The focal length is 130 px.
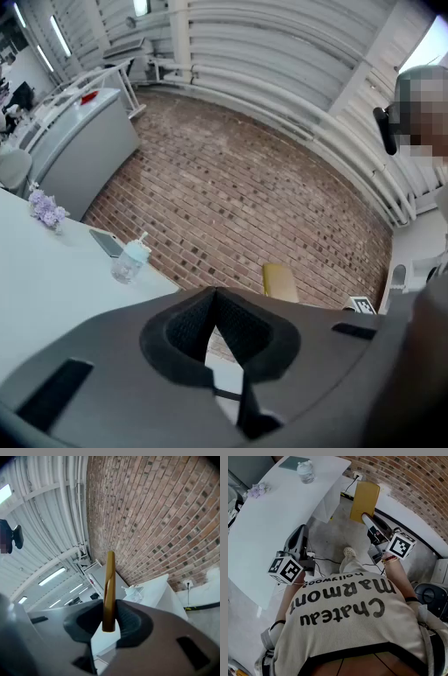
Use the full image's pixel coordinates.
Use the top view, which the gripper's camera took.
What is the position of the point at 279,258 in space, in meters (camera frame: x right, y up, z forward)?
(0.441, -0.273, 1.001)

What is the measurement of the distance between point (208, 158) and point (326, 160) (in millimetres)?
1426

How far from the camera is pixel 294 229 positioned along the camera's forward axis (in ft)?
3.510

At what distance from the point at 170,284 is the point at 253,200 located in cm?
86.4

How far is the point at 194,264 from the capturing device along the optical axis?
0.917m

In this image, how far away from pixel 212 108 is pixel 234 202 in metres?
1.277

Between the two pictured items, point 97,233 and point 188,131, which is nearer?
point 97,233

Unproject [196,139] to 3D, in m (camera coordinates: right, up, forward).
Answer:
(-0.264, 0.845, 1.164)

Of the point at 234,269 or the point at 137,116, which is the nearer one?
the point at 234,269

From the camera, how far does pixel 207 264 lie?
929 mm

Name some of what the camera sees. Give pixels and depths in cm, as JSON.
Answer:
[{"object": "calculator", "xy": [107, 244], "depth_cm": 52.3}]

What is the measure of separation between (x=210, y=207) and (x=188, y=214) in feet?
0.596

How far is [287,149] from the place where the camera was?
4.180 feet

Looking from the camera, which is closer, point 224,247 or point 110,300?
point 110,300

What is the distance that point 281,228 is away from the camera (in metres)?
1.057

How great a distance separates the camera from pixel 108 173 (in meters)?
0.868

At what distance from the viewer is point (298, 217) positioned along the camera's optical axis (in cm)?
110.1

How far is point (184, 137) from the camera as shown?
3.793 feet
